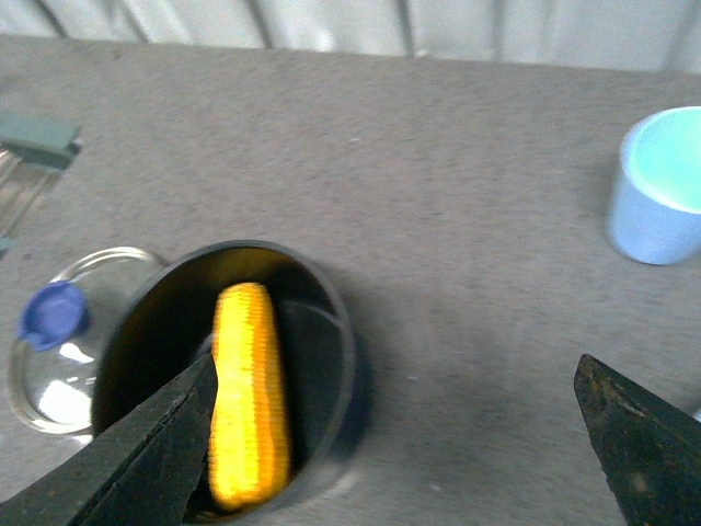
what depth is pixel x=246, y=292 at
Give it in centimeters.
~32.8cm

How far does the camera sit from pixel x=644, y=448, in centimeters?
~8.0cm

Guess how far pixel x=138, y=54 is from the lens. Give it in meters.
~0.594m

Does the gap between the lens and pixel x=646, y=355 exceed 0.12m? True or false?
True

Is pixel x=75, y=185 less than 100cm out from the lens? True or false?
True

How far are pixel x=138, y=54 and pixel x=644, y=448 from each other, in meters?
~0.701m

